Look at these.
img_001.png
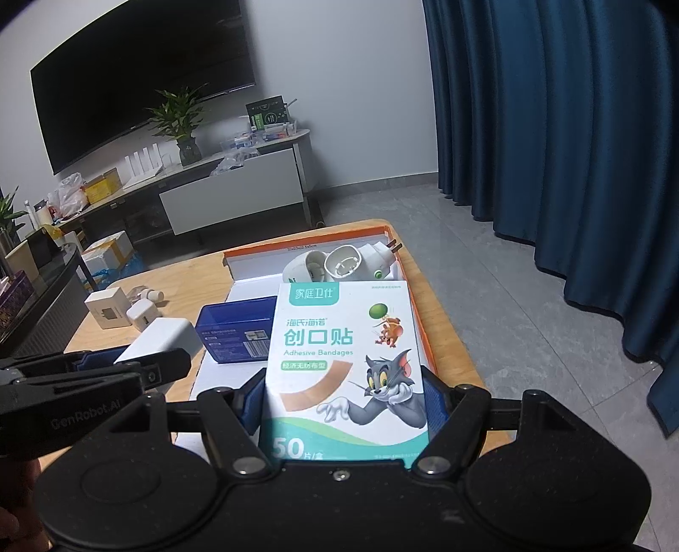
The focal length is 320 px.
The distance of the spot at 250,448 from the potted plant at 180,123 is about 149.7 cm.
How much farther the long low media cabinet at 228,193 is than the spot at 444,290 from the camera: 21.4 cm.
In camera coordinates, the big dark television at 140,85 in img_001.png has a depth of 106.7 cm.
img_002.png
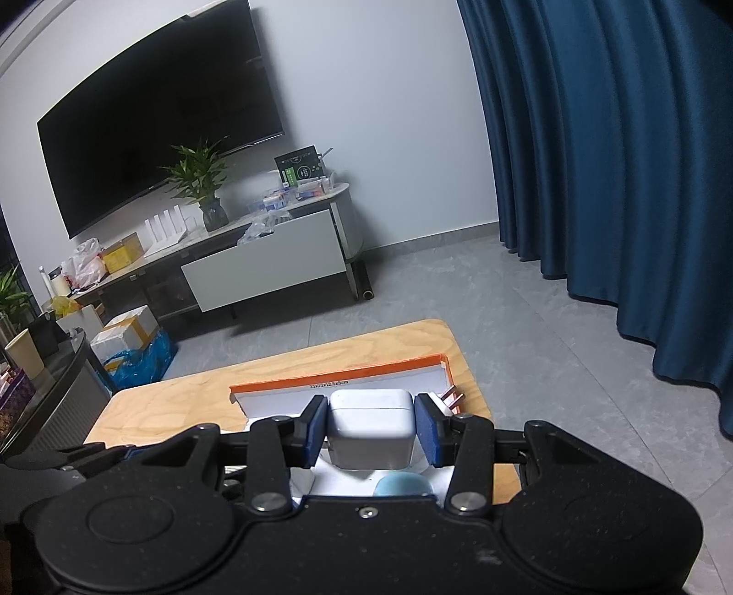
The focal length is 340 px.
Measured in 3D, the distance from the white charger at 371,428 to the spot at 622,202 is 97.1 cm.
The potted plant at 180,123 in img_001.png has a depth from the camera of 111.1 cm.
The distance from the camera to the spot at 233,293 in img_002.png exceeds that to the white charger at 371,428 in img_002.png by 108.4 cm.
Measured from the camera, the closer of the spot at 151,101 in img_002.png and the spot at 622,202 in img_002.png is the spot at 622,202 in img_002.png.
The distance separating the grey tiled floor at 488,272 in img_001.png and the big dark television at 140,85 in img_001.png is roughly 179.8 cm.
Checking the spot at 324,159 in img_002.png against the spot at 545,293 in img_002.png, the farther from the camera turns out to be the spot at 324,159 in img_002.png.
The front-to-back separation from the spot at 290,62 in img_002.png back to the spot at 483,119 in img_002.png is 20.1 cm.
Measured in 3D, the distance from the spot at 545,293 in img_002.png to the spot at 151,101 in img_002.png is 187.1 cm.
